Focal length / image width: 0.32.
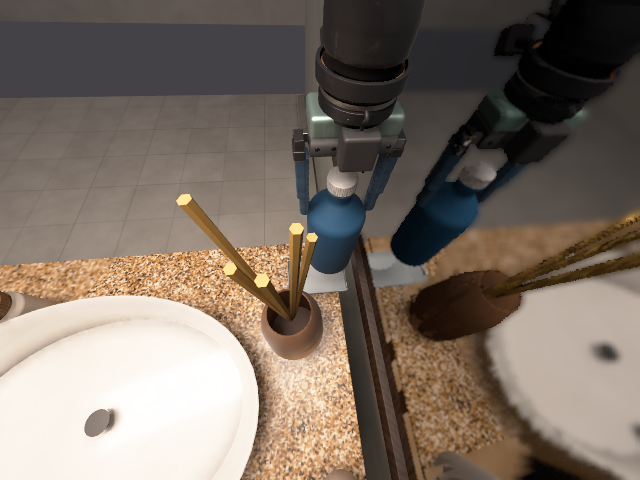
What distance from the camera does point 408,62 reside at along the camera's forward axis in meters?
0.17

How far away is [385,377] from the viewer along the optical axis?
0.42 metres

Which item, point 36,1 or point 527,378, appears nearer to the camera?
point 527,378

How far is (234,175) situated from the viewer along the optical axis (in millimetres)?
1852

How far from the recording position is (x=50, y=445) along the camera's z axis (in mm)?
408

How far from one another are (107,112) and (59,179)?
0.81 m

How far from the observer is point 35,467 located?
39.4 cm

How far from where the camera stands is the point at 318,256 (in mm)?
378

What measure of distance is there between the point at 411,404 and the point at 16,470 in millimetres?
666

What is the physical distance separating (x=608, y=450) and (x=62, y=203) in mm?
2537

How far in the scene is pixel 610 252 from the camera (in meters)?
0.11

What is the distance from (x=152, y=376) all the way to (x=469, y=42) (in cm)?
68.2

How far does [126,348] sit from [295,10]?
4.06 metres

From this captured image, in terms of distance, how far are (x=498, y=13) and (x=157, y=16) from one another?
437.6 centimetres

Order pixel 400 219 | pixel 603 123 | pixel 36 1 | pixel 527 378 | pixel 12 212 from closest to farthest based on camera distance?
pixel 603 123, pixel 527 378, pixel 400 219, pixel 12 212, pixel 36 1

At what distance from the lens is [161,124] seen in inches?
82.07

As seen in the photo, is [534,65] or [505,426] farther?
[505,426]

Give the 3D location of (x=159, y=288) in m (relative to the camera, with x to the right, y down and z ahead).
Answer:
(-0.382, 0.115, 0.549)

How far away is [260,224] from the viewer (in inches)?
65.11

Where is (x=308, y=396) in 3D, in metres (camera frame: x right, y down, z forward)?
(-0.023, 0.315, 0.465)

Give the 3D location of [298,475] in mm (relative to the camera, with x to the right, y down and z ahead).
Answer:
(-38, 418, 410)

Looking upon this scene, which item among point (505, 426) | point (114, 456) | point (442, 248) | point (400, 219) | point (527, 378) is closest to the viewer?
point (527, 378)
